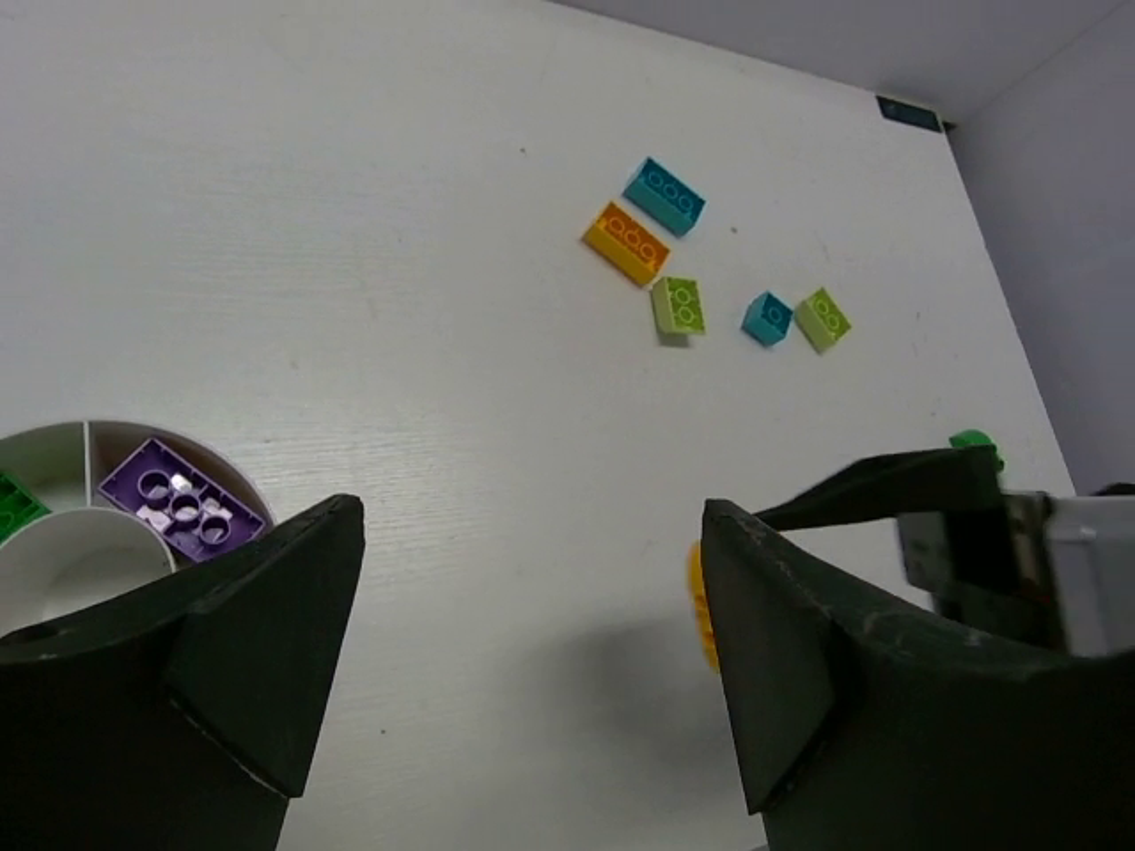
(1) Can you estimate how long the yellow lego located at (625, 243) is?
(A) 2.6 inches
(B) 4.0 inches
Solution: (A) 2.6 inches
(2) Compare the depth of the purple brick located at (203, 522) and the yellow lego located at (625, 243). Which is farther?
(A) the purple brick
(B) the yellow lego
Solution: (B) the yellow lego
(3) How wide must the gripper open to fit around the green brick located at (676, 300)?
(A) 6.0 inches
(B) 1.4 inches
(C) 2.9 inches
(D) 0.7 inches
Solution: (B) 1.4 inches
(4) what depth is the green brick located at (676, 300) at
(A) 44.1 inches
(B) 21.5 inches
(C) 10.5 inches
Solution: (B) 21.5 inches
